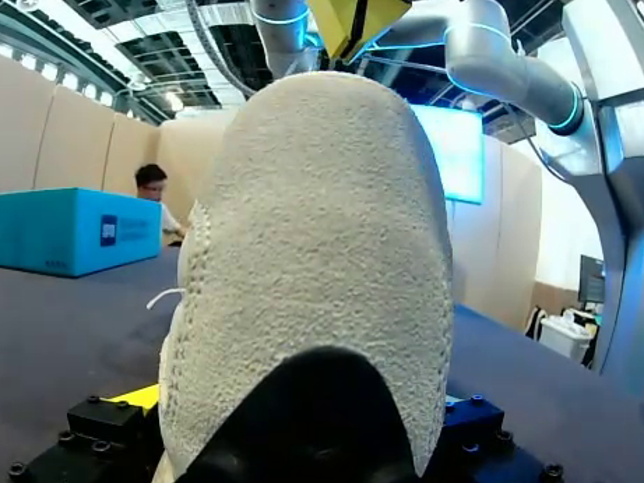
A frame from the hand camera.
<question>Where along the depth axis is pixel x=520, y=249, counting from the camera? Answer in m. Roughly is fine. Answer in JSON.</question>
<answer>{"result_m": 2.44}</answer>
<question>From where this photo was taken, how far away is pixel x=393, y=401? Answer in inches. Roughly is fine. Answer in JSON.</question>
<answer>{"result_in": 2}</answer>
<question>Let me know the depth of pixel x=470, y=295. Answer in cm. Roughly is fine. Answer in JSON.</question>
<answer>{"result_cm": 227}</answer>
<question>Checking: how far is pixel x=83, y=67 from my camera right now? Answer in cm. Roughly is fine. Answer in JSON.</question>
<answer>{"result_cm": 313}</answer>
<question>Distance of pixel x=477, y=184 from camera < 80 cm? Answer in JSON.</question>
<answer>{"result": false}</answer>
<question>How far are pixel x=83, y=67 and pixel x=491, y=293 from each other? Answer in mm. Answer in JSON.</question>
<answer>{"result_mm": 6551}</answer>
